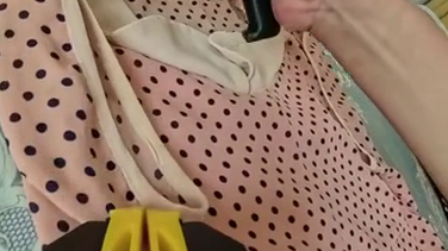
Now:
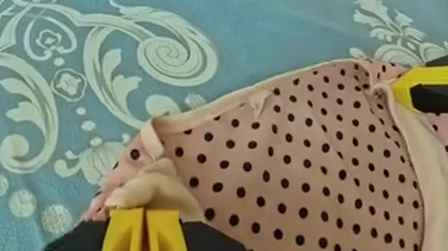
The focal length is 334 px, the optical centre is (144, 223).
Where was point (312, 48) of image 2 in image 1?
out of view
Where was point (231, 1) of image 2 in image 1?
out of view
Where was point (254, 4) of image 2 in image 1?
out of view
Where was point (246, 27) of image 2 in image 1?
out of view
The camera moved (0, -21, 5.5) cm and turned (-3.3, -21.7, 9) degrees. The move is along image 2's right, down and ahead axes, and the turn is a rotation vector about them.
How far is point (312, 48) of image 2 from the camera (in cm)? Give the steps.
Match in image 1: out of view, so can't triangulate
Depth: about 23.5 cm
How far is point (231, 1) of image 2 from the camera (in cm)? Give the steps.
Match in image 1: out of view, so can't triangulate
Depth: about 24.6 cm
